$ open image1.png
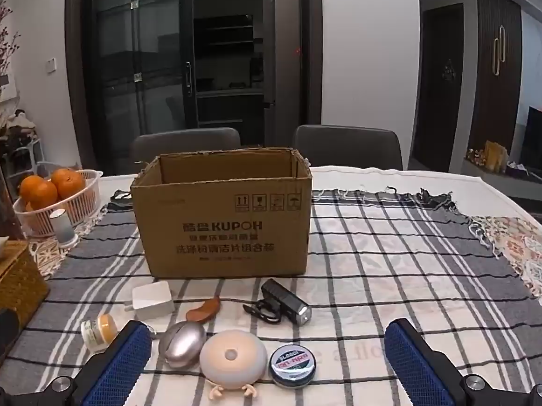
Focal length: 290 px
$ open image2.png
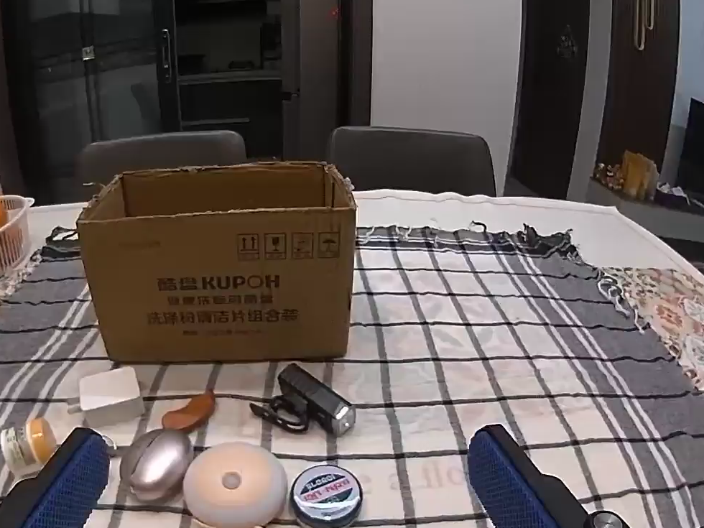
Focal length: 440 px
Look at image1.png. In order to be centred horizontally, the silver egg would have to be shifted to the right.
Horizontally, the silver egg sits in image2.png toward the left.
